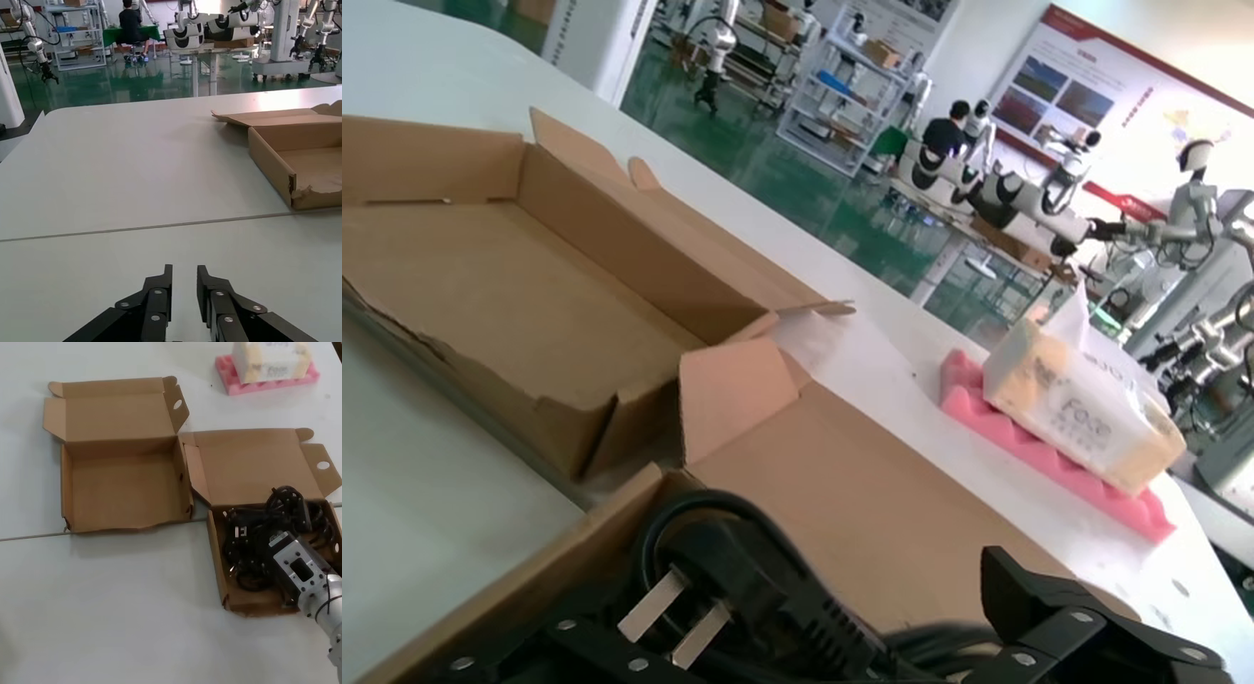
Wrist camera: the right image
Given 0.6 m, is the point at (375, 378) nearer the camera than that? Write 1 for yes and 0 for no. 1
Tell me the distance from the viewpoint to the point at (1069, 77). roughly 5.78 m
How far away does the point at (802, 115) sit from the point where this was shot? roughly 5.99 m
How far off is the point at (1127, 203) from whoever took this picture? roughly 5.92 m
